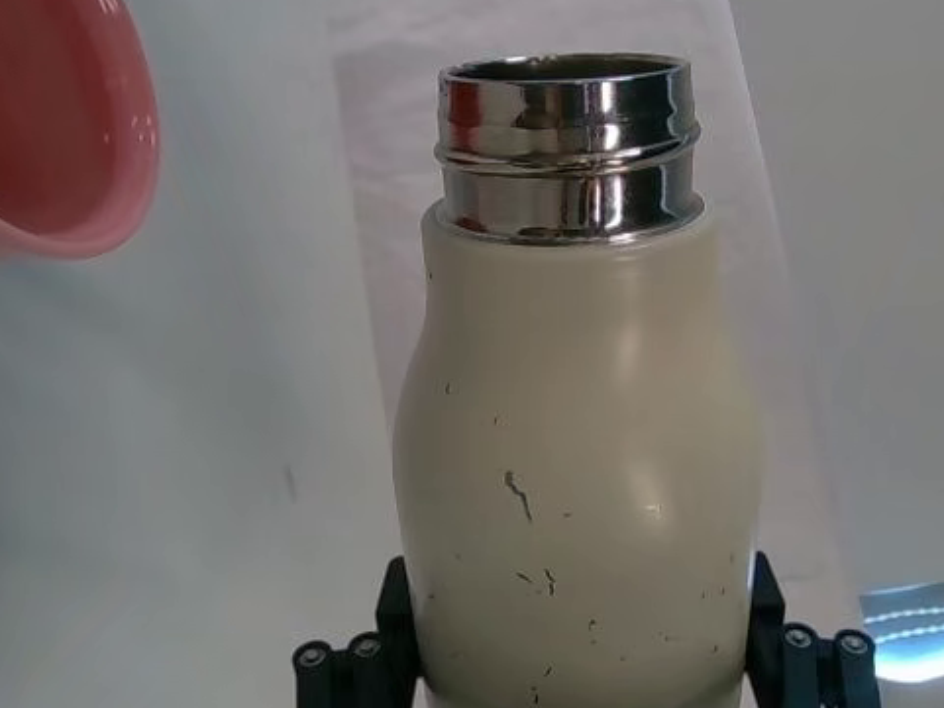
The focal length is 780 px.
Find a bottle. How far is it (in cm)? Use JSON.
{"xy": [577, 444], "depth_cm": 12.1}
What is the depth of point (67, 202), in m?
0.140
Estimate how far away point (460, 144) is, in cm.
11.7
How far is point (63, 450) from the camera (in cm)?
22.4
